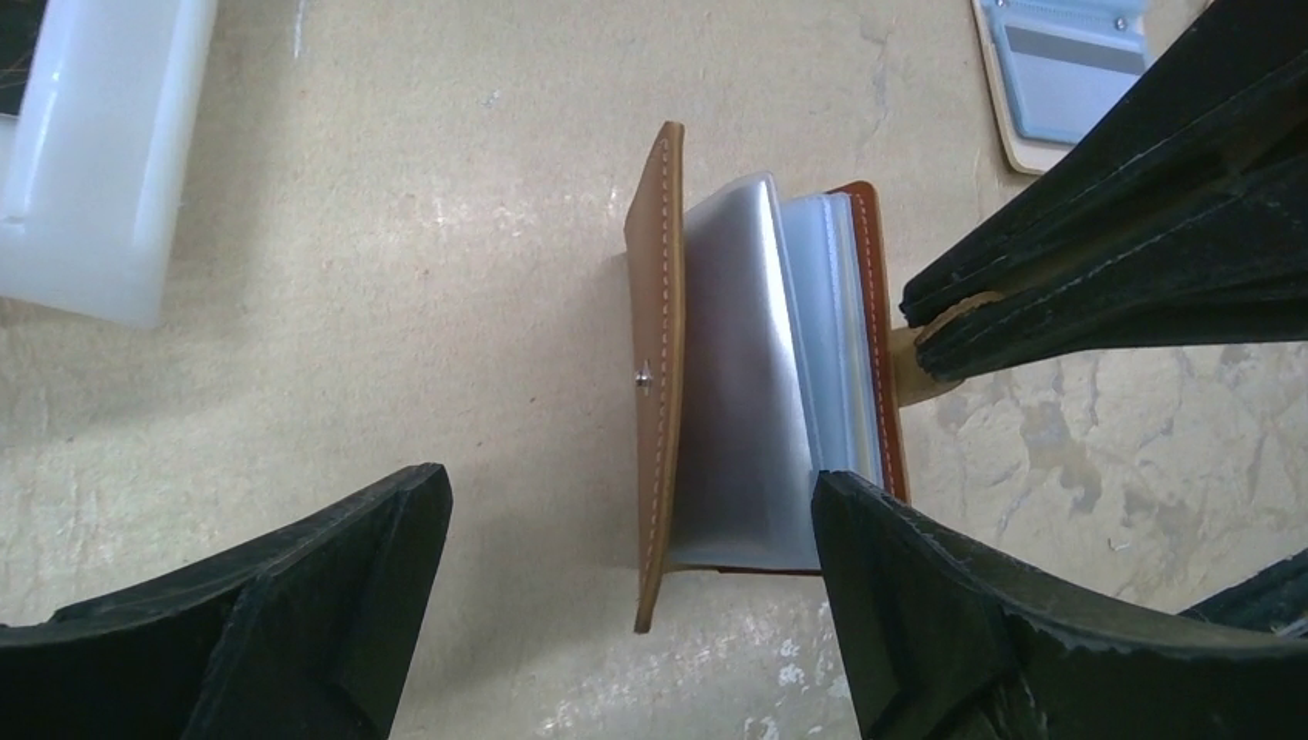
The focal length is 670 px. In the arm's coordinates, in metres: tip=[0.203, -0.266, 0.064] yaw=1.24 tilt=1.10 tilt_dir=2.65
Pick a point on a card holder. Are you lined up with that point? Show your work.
Card holder: pixel (761, 299)
Where the gripper would land if lowered vertically: (580, 496)
Offset right in the image ≈ 0.029 m
Offset up in the image ≈ 0.044 m
Image right, in the arm's axes = (cos(yaw), sin(yaw)) = (cos(1.24), sin(1.24)) = (0.325, 0.946)
Image up, in the arm's axes = (-sin(yaw), cos(yaw)) = (-0.946, 0.325)
Move = offset right * image right + offset up * image up = 0.029 * (0.325, 0.946) + 0.044 * (-0.946, 0.325) = (-0.032, 0.042) m
Goal = tip + move = (0.203, -0.266) + (-0.032, 0.042) = (0.171, -0.224) m
Length of the move = sqrt((-0.032)^2 + 0.042^2) = 0.053 m
Lined up (within 0.02 m)? 0.053 >= 0.02, so no
